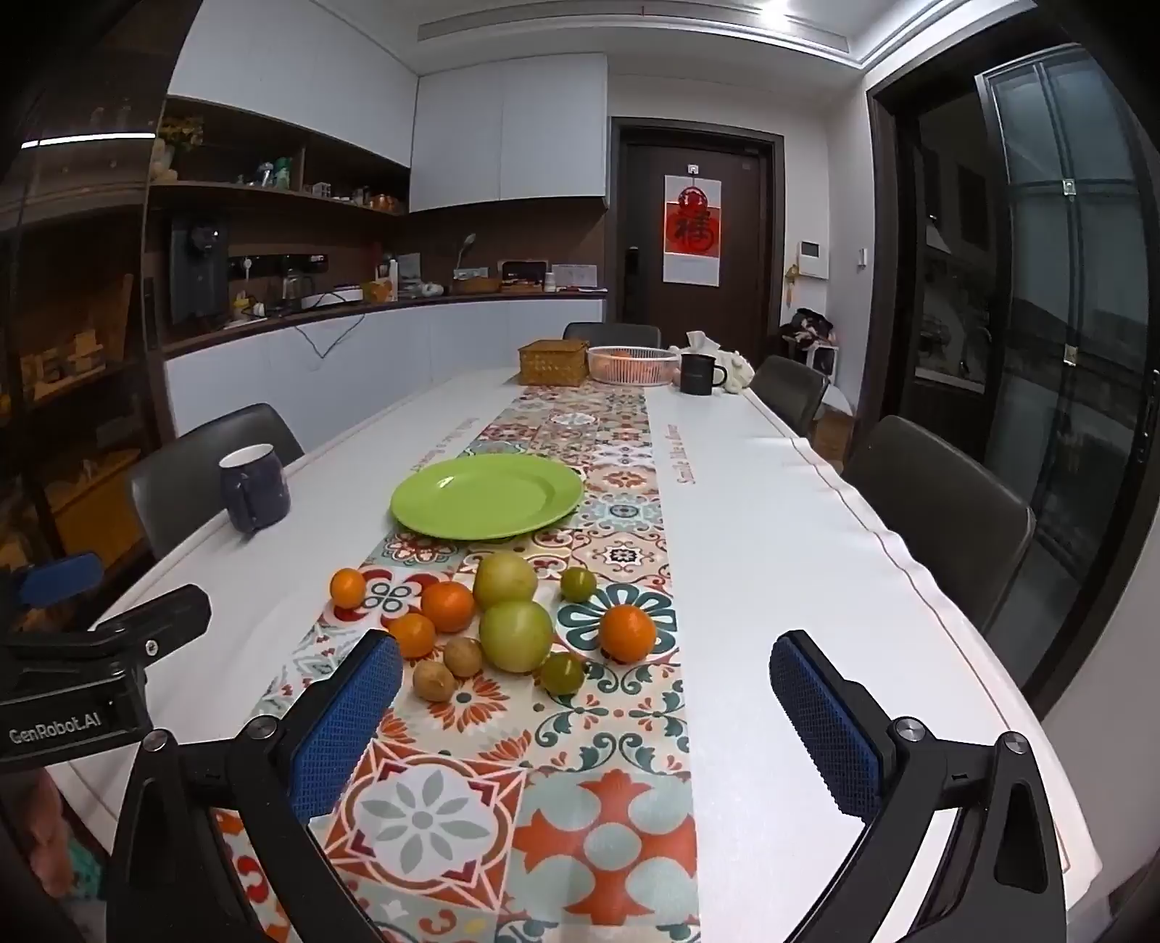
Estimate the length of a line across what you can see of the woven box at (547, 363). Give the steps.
Real size: about 17.2 cm
Opposite edges: (520, 363), (586, 363)
Apparent size = 586 - 520 = 66 px
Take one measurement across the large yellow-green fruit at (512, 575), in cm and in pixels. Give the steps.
Real size: about 4.7 cm
Opposite edges: (474, 585), (534, 570)
Apparent size = sqrt((534 - 474)^2 + (585 - 570)^2) = 62 px
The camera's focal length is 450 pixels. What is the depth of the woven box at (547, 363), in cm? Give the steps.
Depth = focal length * real size / apparent size = 450 * 17.2 / 66 = 117.3 cm
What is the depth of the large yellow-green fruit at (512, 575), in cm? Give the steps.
Depth = focal length * real size / apparent size = 450 * 4.7 / 62 = 34.1 cm
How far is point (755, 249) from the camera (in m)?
2.191
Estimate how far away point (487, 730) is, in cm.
24.0
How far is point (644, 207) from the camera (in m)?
2.158
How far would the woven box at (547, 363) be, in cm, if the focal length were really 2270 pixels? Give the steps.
Depth = focal length * real size / apparent size = 2270 * 17.2 / 66 = 591.6 cm
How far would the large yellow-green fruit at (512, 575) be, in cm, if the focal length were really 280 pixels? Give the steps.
Depth = focal length * real size / apparent size = 280 * 4.7 / 62 = 21.2 cm
